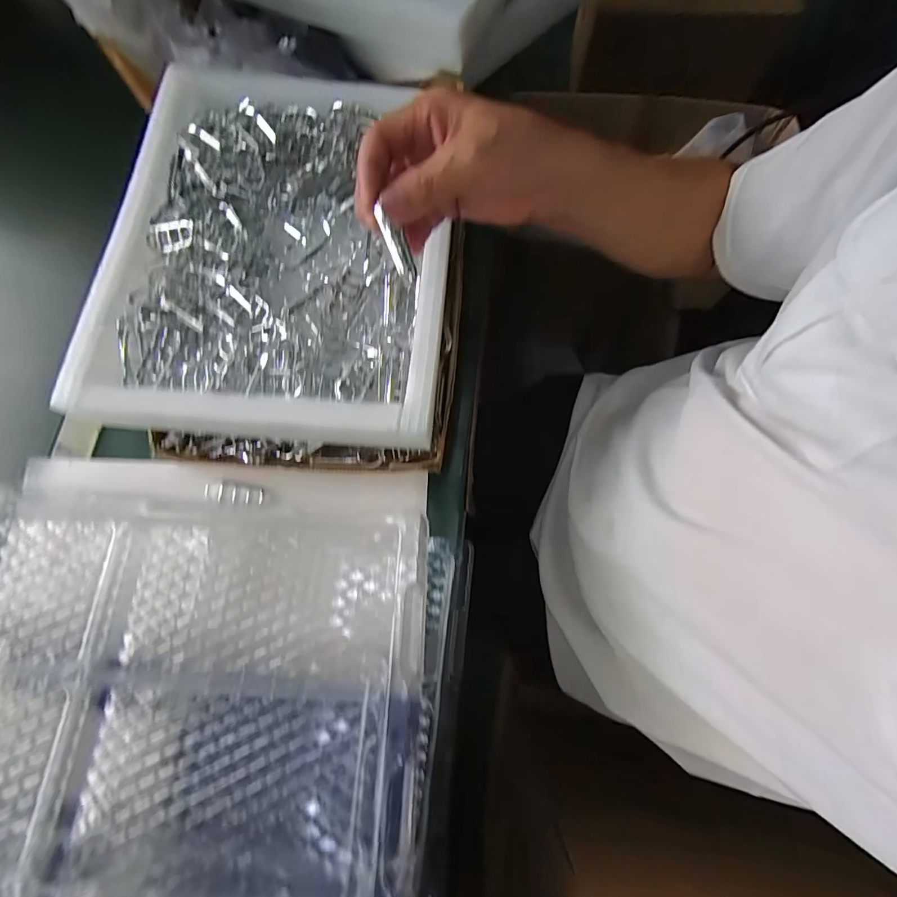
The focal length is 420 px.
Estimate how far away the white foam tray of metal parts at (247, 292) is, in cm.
36.2
